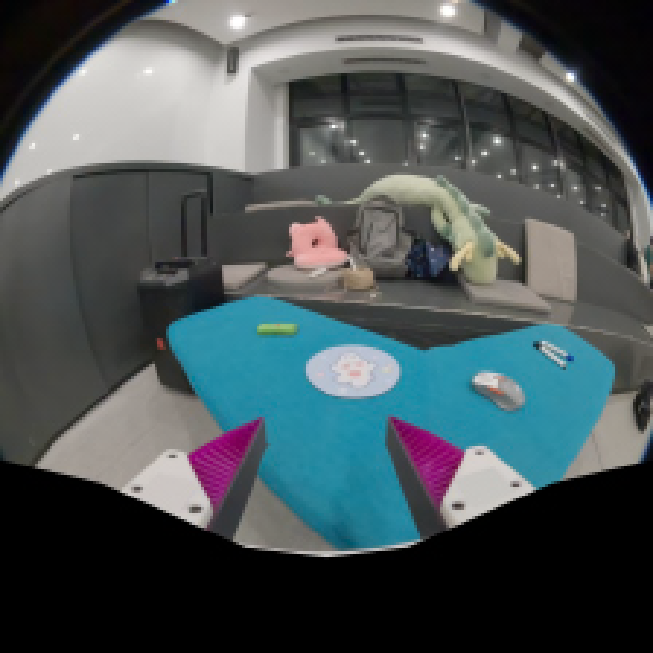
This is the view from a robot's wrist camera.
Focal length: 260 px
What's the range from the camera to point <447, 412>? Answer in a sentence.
From where the picture was taken, point <447, 412> is about 397mm away.
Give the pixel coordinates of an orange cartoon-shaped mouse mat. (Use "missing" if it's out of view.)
missing
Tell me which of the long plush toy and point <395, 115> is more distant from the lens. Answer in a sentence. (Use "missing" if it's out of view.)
Of the two, the long plush toy and point <395, 115>, the farther is point <395, 115>.
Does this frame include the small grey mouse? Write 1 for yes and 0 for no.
1
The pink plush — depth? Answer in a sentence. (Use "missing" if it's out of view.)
Measured from the camera, the pink plush is 1434mm away.
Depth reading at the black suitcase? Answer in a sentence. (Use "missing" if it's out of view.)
Relative to the camera, the black suitcase sits at a depth of 807mm.
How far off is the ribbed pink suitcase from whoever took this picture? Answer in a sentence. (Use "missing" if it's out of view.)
missing
